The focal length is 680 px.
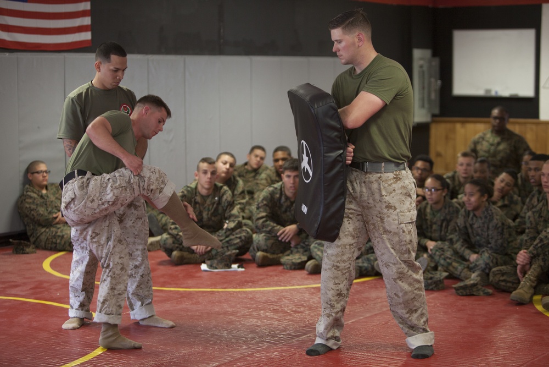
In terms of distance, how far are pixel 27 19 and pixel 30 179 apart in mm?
1890

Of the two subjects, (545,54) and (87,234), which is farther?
(545,54)

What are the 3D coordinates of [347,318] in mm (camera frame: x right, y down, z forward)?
(497, 924, 4672)

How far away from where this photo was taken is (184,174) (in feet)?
30.8

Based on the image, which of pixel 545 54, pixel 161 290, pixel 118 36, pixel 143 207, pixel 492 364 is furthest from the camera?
pixel 545 54

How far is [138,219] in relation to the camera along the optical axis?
14.2 ft

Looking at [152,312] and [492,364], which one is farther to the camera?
[152,312]

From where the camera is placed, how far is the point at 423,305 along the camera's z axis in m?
3.79

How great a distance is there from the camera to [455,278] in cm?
608

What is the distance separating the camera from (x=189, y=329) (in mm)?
4430

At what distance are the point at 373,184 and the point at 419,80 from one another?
816 centimetres

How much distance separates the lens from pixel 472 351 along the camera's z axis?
12.9ft

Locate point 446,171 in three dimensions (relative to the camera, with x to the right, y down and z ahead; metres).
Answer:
(3.05, -0.20, 12.14)

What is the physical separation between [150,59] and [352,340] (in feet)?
19.3

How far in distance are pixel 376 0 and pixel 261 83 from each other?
255 cm

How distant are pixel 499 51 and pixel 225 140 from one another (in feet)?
17.3

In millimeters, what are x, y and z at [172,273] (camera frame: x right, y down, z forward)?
(-955, 839, 6406)

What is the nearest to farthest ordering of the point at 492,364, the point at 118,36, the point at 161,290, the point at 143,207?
the point at 492,364, the point at 143,207, the point at 161,290, the point at 118,36

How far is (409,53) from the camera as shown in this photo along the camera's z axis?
11406mm

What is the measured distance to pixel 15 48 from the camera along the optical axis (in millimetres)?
8070

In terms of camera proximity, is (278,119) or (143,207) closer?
(143,207)

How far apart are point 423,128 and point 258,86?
11.9 ft

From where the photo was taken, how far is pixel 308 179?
3770 mm
